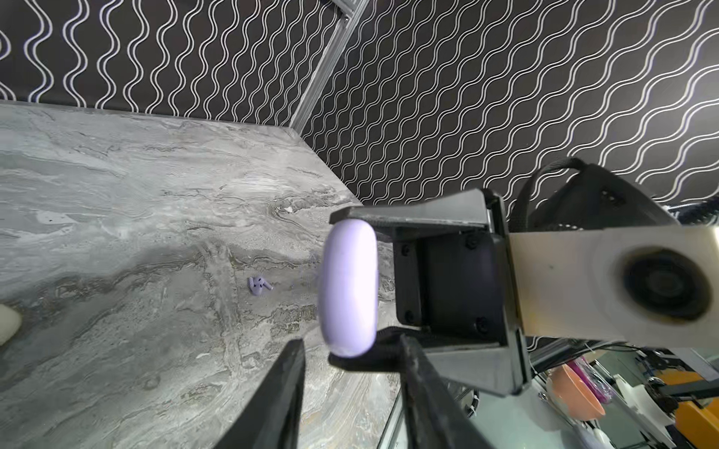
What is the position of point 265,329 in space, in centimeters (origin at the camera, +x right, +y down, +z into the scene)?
(-13.1, 16.6, 37.4)

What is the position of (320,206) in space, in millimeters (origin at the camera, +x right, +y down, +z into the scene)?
(-90, -10, 680)

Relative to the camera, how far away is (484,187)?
2.236ft

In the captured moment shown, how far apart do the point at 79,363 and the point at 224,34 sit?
24.24 inches

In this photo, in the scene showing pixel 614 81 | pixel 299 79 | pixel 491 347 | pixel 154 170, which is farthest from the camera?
pixel 299 79

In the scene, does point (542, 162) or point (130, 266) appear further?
point (542, 162)

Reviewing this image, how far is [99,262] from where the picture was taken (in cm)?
31.2

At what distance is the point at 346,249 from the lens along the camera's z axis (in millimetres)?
91

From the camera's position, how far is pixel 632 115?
51.7 cm

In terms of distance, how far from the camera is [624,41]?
0.50m

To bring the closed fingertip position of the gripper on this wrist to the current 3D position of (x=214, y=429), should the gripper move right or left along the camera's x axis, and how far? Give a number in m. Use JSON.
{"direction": "left", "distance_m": 0.149}

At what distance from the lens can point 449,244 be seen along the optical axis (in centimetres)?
15.2

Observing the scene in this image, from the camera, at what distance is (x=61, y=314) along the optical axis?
10.33 inches

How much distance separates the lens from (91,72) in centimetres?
45.6

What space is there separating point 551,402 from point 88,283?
1011mm

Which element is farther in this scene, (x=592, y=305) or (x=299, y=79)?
(x=299, y=79)

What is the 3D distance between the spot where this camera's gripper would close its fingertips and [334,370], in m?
0.35

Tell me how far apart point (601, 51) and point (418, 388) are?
2.492 ft

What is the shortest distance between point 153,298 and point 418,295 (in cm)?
34.0

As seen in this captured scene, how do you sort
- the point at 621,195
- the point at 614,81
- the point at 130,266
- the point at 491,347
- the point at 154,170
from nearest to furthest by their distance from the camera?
the point at 491,347 → the point at 621,195 → the point at 130,266 → the point at 154,170 → the point at 614,81

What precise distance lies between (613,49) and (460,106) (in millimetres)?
297

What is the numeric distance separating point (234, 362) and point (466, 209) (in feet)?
1.12

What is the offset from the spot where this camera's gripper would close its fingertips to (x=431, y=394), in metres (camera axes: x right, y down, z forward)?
(0.022, -0.003, -0.025)

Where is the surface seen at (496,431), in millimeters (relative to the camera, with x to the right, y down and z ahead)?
(285, 412, 500)

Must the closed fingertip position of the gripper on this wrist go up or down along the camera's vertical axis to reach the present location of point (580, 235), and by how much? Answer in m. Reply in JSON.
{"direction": "up", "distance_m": 0.040}

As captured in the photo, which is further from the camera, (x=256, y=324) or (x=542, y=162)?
(x=542, y=162)

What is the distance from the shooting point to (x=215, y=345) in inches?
12.75
